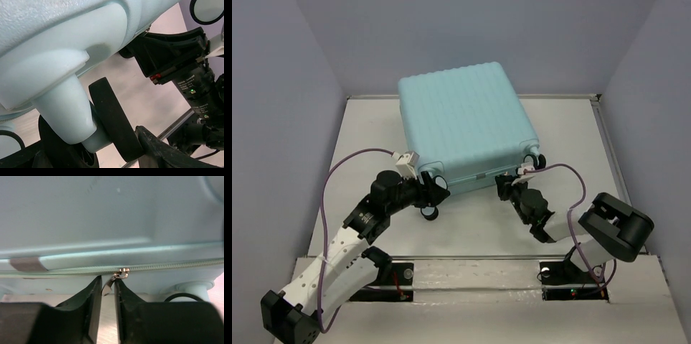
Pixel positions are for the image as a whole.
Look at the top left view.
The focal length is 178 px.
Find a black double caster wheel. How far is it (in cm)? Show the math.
Location: (111, 126)
Opposite edges: (94, 82), (134, 159)
Span in pixels = √((134 − 94)² + (159 − 82)²) = 87 px
Real span ≈ 5.0 cm
Distance from the camera = focal length × real span ÷ span in pixels = 178 × 5.0 ÷ 87 = 10.2 cm
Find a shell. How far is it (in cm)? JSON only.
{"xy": [30, 31], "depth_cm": 6.7}
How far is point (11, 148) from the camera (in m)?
0.243
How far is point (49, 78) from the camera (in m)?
0.075
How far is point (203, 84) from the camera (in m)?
0.275
